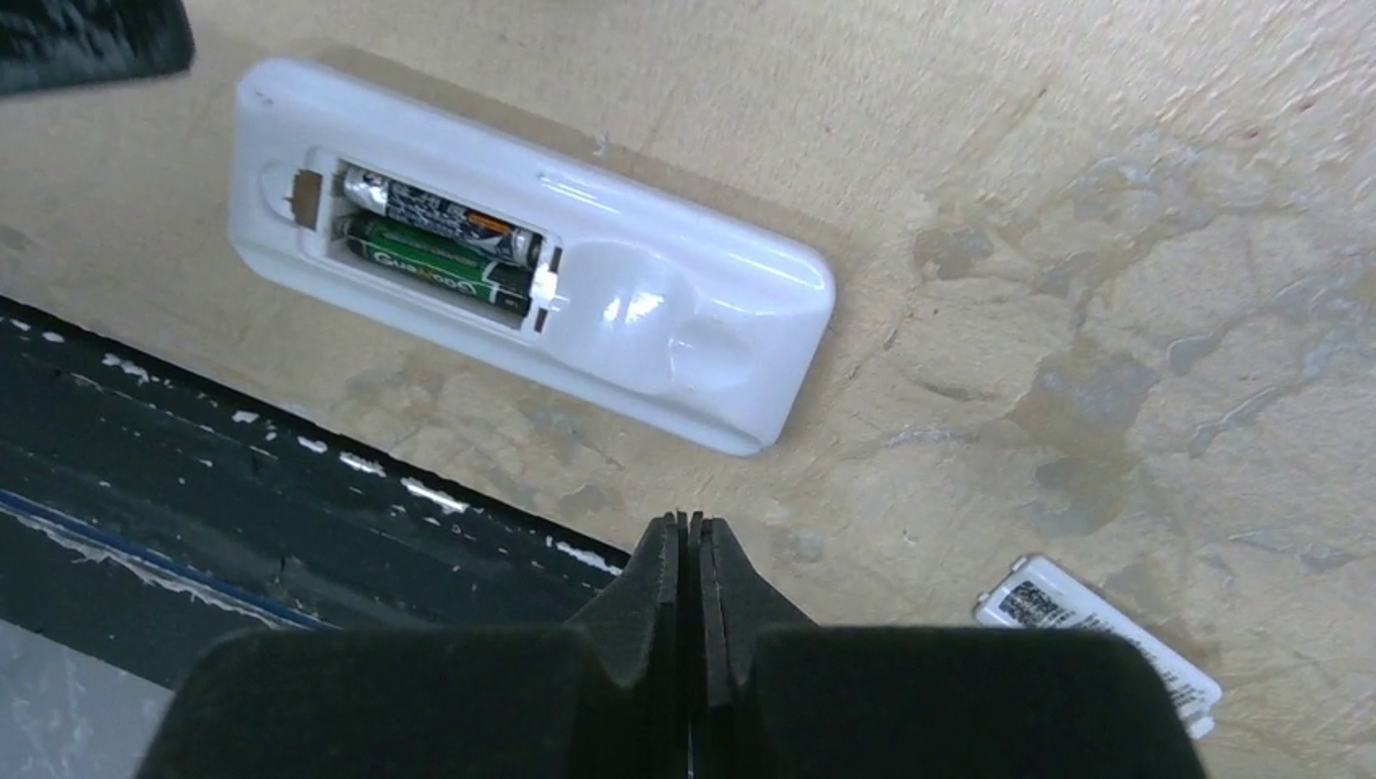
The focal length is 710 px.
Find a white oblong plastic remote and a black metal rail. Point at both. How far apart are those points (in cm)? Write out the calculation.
White oblong plastic remote: at (649, 309), depth ~ 14.2 cm
Black metal rail: at (244, 469), depth ~ 19.8 cm
Difference across the image ~ 12.5 cm
Depth difference = 19.8 - 14.2 = 5.6 cm
Distance = sqrt(difference across the image**2 + depth difference**2) = sqrt(12.5**2 + 5.6**2) = 13.7 cm
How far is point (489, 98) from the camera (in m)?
0.153
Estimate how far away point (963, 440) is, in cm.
16.4
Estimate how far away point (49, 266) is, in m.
0.187
